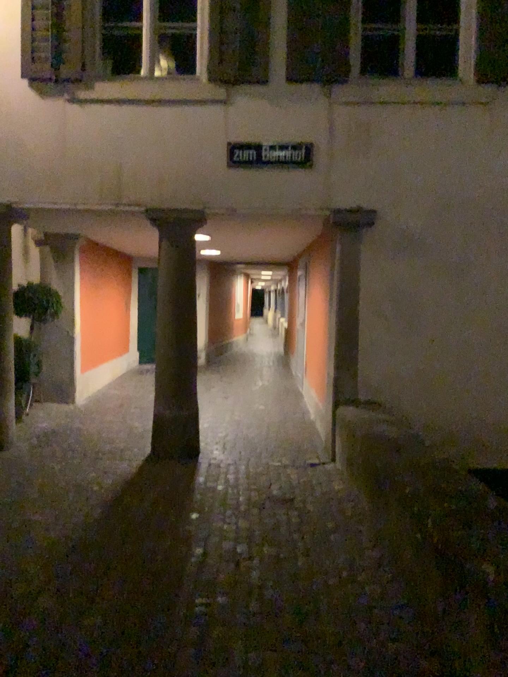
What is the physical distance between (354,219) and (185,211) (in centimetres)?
149

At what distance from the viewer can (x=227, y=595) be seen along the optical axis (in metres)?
2.88

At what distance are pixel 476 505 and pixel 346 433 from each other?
213 centimetres

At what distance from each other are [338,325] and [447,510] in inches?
99.7

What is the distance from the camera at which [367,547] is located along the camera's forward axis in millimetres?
3422

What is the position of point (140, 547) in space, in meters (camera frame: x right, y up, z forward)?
(-0.68, -1.30, 3.37)

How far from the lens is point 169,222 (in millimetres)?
4938

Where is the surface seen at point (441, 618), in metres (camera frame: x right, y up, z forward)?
(0.83, -1.26, 2.44)

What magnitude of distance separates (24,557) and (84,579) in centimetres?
43

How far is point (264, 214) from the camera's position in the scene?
16.4ft

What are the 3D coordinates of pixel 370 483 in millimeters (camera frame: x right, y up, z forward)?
(740, -964, 3520)

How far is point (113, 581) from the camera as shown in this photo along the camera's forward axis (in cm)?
296

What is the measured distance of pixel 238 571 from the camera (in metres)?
3.13

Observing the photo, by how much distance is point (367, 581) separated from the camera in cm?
306

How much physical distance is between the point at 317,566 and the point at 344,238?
279 cm

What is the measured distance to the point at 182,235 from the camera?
4.96 metres

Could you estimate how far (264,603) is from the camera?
111 inches
